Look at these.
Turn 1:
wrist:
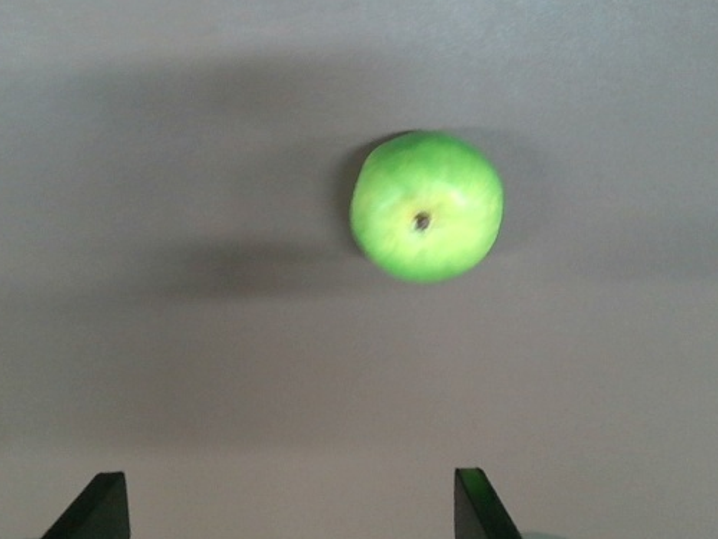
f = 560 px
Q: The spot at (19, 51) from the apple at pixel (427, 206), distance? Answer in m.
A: Roughly 0.25 m
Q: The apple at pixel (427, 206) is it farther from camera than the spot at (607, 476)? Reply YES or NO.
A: NO
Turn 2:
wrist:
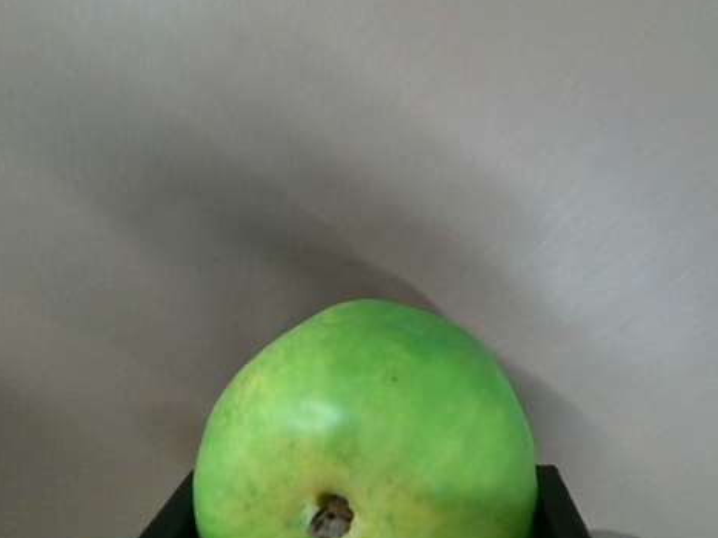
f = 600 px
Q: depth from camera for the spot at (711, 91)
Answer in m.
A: Roughly 0.18 m
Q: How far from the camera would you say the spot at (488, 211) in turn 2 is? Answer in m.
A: Roughly 0.19 m
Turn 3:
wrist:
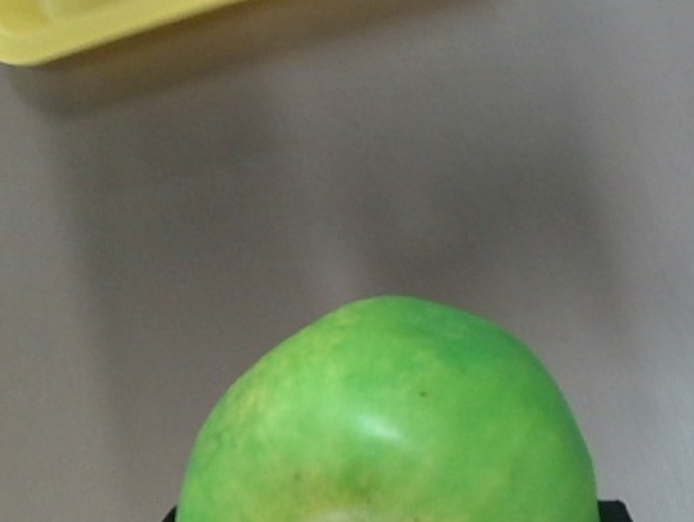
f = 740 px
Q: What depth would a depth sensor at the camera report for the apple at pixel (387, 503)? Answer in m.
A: Roughly 0.12 m
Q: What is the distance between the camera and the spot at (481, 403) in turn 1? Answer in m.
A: Roughly 0.39 m
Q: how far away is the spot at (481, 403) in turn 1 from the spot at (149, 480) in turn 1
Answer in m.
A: Roughly 0.26 m
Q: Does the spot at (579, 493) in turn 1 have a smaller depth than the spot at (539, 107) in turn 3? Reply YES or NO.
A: NO
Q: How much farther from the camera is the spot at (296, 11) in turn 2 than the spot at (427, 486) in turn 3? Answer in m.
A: 0.08 m
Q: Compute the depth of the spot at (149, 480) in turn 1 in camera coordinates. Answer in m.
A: Roughly 0.42 m
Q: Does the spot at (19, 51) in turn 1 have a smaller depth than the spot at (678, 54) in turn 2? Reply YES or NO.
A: NO
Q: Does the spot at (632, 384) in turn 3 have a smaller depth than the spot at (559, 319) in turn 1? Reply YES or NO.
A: YES
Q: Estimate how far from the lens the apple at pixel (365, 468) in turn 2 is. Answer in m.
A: Roughly 0.12 m
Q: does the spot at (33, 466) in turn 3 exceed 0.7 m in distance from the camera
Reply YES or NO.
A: NO
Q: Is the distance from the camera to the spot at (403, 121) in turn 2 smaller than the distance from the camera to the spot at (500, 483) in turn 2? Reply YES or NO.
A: NO
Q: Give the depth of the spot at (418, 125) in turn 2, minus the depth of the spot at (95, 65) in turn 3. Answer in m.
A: -0.17 m
